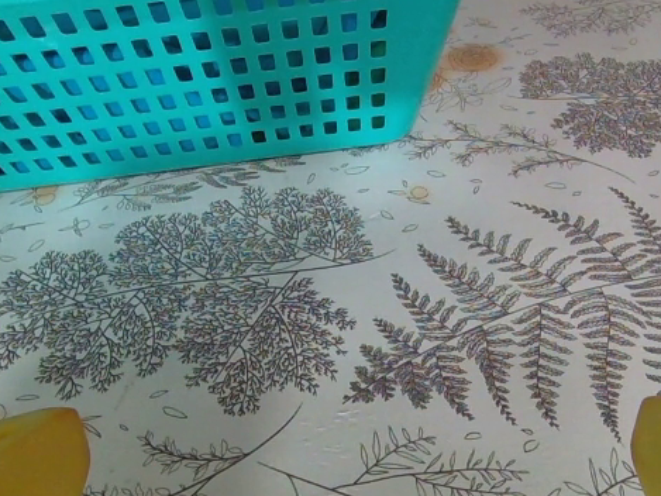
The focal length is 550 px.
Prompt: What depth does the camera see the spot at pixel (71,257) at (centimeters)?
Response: 23.1

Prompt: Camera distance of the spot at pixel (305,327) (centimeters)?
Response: 19.8

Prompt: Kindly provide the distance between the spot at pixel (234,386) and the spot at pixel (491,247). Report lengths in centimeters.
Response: 11.0

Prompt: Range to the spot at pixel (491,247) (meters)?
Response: 0.214

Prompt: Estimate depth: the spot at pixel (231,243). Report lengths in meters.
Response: 0.228

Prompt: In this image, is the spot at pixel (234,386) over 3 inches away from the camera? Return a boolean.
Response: True

